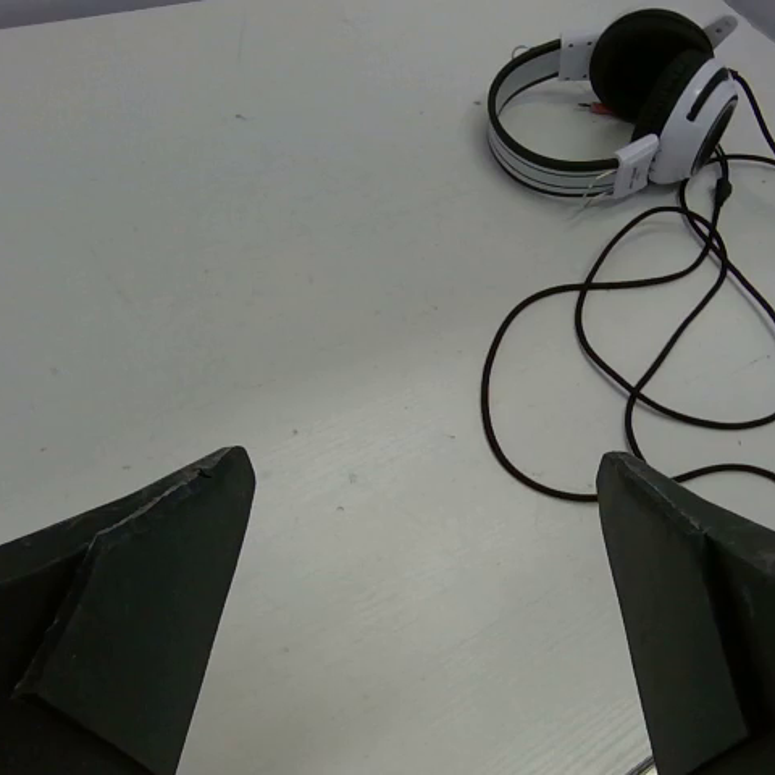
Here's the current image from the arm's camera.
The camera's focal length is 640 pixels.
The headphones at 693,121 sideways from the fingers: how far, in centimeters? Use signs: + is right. 18.8
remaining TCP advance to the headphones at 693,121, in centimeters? 37.4
